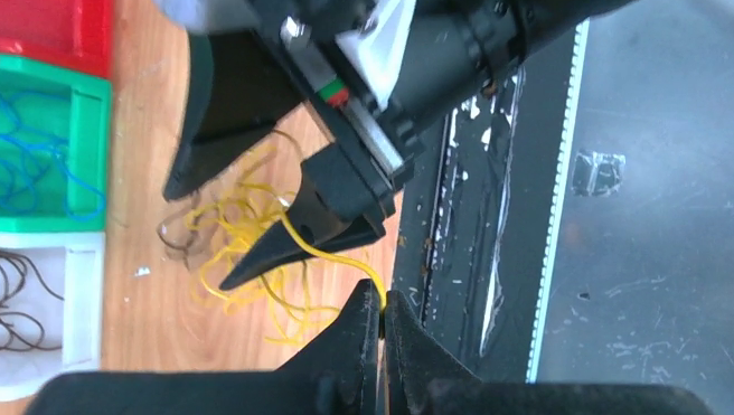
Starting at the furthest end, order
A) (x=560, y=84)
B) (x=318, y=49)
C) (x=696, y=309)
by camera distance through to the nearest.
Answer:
(x=696, y=309) → (x=560, y=84) → (x=318, y=49)

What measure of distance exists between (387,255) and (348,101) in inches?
13.11

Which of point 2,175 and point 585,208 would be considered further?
point 585,208

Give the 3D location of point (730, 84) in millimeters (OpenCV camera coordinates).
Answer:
(396, -134, 514)

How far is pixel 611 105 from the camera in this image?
49.4cm

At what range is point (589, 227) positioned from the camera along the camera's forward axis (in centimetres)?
49.4

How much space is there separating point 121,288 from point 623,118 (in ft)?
1.691

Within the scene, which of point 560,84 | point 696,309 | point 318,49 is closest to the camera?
point 318,49

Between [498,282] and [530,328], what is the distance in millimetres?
63

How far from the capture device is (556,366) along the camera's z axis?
49.4cm

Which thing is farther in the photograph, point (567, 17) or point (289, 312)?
point (289, 312)

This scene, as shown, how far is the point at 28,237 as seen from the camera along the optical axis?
348 millimetres

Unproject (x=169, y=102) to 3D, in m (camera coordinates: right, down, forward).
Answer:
(-0.171, -0.091, 0.430)

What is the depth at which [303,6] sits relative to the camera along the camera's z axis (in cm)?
10.2

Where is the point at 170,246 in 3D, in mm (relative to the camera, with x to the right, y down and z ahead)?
(-174, 35, 433)

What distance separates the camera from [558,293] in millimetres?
491

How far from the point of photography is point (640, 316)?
507 mm

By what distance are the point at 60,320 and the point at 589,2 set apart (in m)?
0.456

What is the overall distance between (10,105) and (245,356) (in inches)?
11.35

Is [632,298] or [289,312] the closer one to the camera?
[289,312]

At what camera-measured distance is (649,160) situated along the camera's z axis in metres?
0.502

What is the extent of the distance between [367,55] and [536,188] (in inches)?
15.16

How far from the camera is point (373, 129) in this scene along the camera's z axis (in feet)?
0.469
